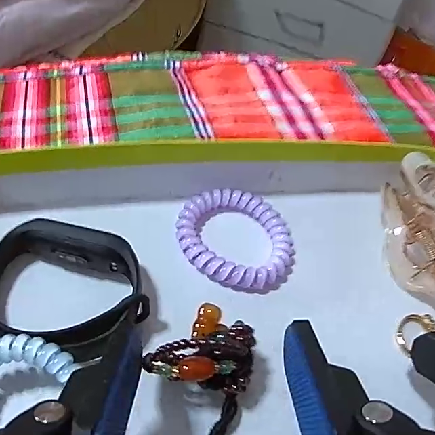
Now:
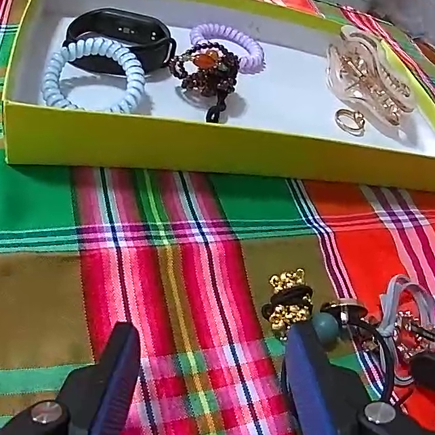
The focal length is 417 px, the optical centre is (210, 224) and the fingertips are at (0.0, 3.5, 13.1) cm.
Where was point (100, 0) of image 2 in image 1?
[35, 186]
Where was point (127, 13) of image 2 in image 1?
[70, 229]
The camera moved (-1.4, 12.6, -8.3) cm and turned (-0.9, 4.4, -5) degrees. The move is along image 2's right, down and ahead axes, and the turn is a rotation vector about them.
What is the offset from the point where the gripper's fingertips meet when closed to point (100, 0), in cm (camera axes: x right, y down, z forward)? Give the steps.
Match in image 1: (35, 186)
Lens distortion: too large to triangulate
Depth ≈ 24.7 cm
Right of the camera ≈ -7.5 cm
Down from the camera ≈ -15.2 cm
From the fingertips = (right, down, depth) - fingertips = (-7.5, -15.2, 24.7) - (0.0, 3.5, 13.1) = (-7.5, -18.7, 11.6) cm
If I closed now, would that point be between the fingertips? no
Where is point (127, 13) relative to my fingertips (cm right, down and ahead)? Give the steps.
Match in image 1: (70, 229)
Lens distortion: too large to triangulate
Depth ≈ 23.2 cm
Right of the camera ≈ -5.2 cm
Down from the camera ≈ -13.1 cm
From the fingertips = (right, down, depth) - fingertips = (-5.2, -13.1, 23.2) - (0.0, 3.5, 13.1) = (-5.2, -16.6, 10.1) cm
If I closed now, would that point be between the fingertips? no
